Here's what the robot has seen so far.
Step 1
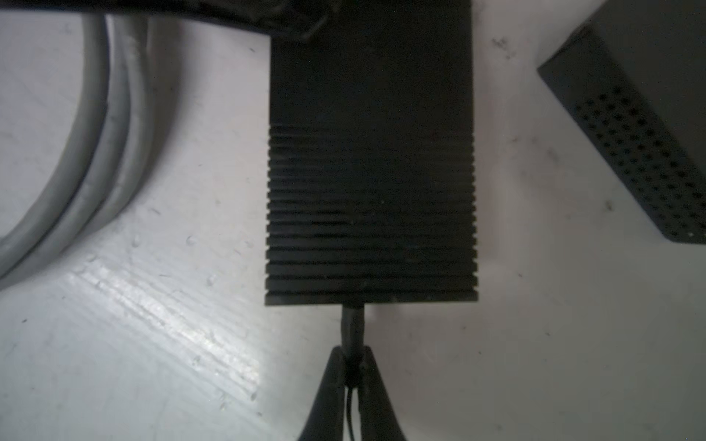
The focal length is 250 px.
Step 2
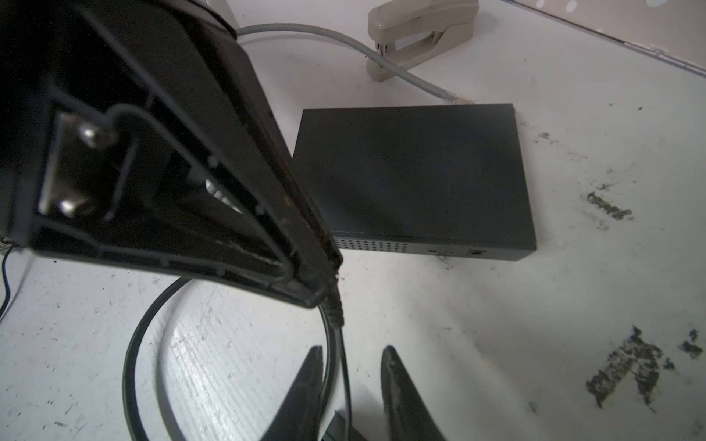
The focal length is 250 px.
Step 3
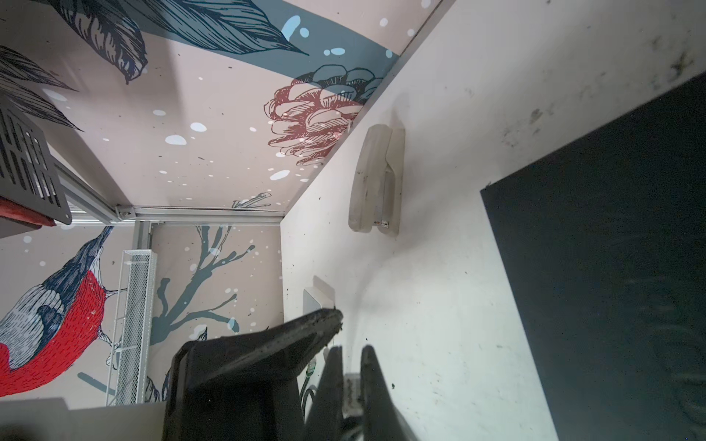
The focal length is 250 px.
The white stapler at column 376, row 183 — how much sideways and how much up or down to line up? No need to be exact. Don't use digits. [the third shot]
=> Right by one inch, up by zero inches.
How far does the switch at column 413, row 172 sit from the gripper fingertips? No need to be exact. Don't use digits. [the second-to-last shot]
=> Five inches.
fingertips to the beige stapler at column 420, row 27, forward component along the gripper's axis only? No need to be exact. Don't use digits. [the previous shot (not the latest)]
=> Eight inches.
